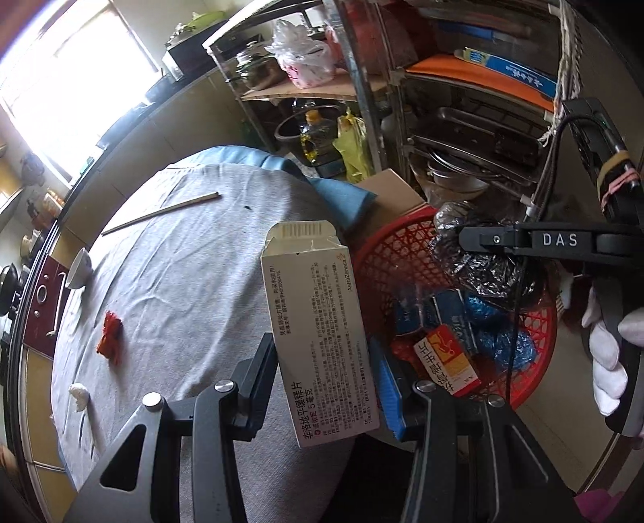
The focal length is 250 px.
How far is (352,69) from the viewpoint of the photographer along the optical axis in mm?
348

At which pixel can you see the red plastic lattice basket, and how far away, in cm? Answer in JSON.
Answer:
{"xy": [378, 258], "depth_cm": 28.6}

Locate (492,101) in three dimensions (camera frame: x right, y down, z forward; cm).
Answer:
(53.4, -54.5, 48.0)

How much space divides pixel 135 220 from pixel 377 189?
54.5 centimetres

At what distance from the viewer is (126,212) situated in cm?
50.0

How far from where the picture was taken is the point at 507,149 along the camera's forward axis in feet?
1.22

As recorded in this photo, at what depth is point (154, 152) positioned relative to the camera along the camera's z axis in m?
1.08

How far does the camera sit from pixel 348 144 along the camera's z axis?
2.047ft

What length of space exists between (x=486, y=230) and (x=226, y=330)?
0.757 feet

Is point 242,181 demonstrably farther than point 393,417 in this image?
Yes

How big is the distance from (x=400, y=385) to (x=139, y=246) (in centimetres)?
47.3

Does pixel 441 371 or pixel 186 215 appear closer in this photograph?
pixel 441 371

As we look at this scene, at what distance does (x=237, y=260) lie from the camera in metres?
0.25

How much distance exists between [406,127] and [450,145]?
0.367 feet

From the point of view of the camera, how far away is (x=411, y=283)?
326 mm

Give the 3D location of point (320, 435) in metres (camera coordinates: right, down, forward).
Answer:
(-0.001, 0.079, 0.105)

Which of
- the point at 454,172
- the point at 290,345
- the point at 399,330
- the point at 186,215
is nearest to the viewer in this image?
the point at 290,345

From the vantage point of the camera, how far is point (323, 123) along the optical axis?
692mm

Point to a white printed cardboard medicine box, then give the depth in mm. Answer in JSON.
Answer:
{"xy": [320, 334], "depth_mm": 114}
